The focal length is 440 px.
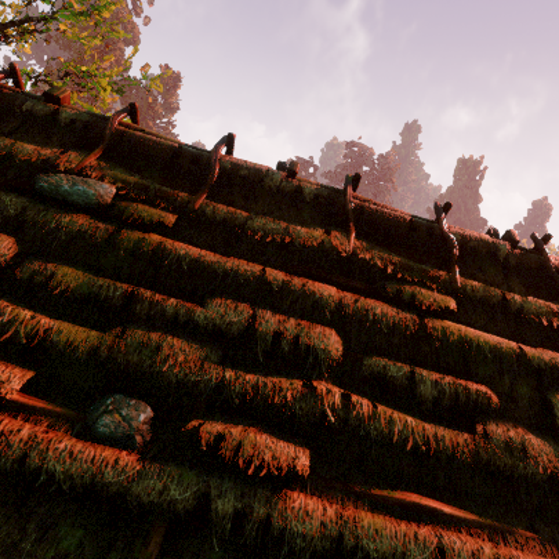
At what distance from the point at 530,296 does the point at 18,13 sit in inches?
729

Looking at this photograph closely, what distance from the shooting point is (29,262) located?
506 cm

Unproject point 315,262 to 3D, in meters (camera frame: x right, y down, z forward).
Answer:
(0.53, -0.25, 6.27)

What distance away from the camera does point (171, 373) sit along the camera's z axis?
448 centimetres

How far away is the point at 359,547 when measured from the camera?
3680mm

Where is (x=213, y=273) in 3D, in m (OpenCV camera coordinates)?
(-0.81, -0.08, 5.59)

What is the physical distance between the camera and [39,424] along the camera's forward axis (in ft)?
12.9

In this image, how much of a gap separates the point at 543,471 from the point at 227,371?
345 cm

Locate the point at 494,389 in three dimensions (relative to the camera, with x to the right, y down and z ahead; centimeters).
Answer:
(268, 136, 536)

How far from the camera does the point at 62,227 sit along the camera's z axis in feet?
17.9

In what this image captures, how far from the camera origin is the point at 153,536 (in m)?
3.52

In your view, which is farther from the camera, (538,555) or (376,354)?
(376,354)

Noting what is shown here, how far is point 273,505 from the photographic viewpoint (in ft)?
12.3

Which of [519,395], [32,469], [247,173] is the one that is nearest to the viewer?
[32,469]

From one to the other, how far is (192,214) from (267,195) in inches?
52.9

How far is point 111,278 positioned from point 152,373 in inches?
54.6

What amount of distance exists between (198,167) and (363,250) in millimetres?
2929

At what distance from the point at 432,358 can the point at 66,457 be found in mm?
3998

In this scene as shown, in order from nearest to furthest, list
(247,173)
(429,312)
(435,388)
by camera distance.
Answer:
1. (435,388)
2. (429,312)
3. (247,173)

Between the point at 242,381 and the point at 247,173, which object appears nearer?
the point at 242,381

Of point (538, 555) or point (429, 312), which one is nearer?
point (538, 555)

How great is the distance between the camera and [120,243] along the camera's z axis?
546cm

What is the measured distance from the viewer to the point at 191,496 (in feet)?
12.0
